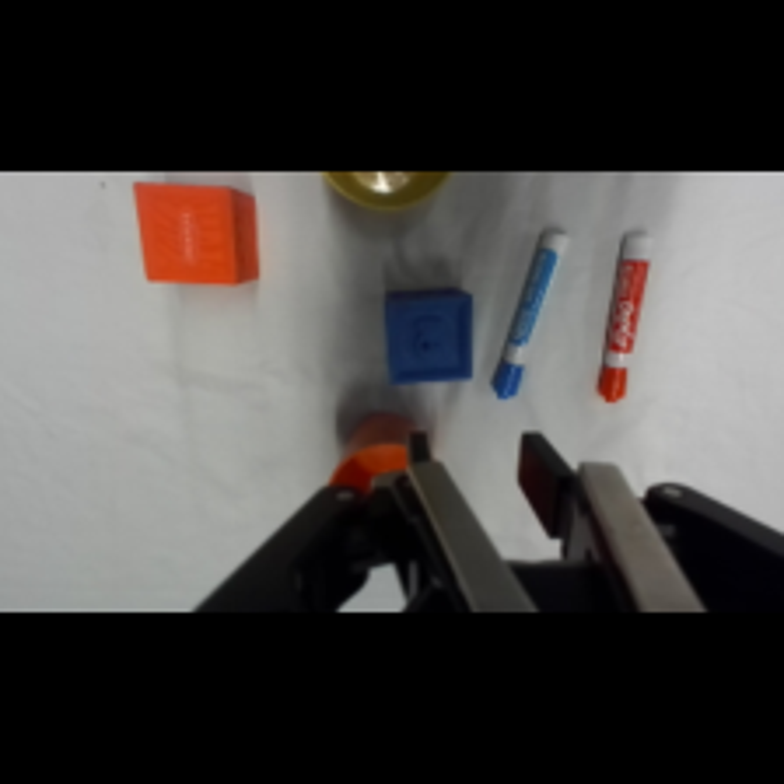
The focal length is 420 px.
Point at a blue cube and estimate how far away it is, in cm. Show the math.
Location: (428, 334)
Endpoints: (428, 292), (428, 379)
Size in pixels = 379 − 292 = 87 px
Real size ≈ 5.9 cm
Distance from the camera = focal length × real size / size in pixels = 420 × 5.9 / 87 = 28.5 cm
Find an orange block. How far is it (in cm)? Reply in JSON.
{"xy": [190, 232], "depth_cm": 25.7}
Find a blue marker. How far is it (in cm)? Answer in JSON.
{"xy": [551, 250], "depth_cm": 30.3}
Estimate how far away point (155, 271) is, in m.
0.262
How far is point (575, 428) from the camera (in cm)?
36.2
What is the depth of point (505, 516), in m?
0.386
